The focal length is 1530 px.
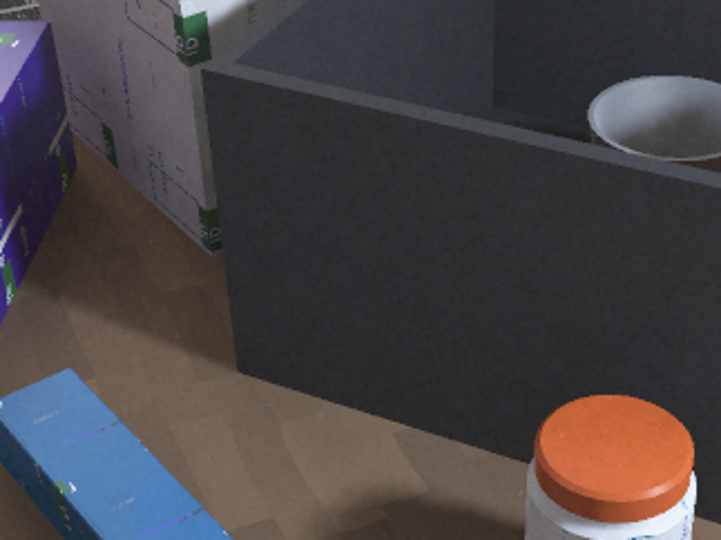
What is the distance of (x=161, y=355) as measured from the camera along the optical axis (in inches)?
30.75

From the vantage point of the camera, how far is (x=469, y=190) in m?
0.633

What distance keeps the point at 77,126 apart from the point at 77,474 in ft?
1.148

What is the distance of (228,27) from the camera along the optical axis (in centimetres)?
78.5

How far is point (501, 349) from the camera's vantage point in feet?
2.207

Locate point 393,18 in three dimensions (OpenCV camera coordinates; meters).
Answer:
(0.018, -0.131, 0.806)

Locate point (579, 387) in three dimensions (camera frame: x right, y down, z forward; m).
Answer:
(0.095, 0.051, 0.663)

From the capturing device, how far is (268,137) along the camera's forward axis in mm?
671

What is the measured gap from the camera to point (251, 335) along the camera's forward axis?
2.452 feet

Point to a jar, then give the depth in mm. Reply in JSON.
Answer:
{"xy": [608, 529], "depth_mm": 558}

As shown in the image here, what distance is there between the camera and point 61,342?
794mm

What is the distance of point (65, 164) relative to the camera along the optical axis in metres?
0.910
